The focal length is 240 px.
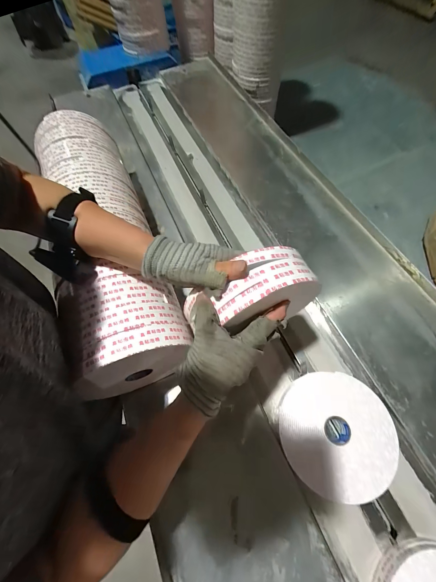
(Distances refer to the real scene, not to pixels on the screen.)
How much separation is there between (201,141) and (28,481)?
0.823 m

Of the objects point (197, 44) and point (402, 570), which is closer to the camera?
point (402, 570)

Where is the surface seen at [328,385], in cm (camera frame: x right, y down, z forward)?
(19.2, 16.4, 42.2)

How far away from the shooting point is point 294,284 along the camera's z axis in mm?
268

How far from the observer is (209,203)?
0.670 metres

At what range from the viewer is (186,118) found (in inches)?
29.95

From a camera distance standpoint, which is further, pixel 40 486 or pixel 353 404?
pixel 353 404

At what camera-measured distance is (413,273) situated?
20.17 inches

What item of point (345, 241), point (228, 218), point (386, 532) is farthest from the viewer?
point (228, 218)

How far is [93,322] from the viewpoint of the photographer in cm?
30.7

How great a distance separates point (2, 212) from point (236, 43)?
0.874m

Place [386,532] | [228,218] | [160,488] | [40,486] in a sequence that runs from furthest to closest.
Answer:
[228,218] > [386,532] > [160,488] > [40,486]

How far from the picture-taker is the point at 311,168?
63.8 centimetres

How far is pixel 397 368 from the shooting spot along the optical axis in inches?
17.06

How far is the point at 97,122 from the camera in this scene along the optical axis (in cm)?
53.1

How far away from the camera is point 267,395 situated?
44.0 centimetres

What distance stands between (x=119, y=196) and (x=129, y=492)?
0.429 metres

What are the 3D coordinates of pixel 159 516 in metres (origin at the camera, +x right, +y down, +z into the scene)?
(-0.087, 0.336, 0.361)

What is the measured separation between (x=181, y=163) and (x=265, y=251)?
1.941 feet

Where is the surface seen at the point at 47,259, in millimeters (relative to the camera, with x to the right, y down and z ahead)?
(-223, -41, 316)

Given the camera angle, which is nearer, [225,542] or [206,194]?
[225,542]

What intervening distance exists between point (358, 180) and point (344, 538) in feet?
3.384

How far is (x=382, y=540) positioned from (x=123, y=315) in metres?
0.498
